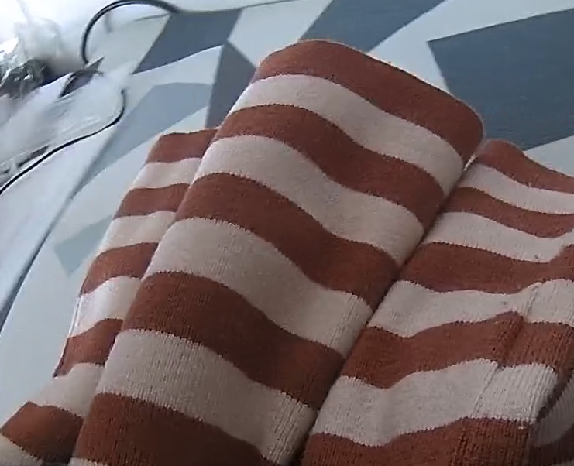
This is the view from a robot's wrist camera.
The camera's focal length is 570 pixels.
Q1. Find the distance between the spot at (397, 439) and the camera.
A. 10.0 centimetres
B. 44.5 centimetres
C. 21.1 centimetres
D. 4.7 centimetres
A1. A

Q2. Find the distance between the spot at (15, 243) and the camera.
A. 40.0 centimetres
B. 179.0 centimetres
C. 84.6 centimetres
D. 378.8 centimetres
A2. A

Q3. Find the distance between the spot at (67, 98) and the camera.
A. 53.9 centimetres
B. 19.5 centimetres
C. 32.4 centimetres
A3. A

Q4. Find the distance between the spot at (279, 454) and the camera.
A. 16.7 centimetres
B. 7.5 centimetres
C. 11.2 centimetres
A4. C

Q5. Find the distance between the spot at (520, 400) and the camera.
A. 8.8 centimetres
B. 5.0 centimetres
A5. A

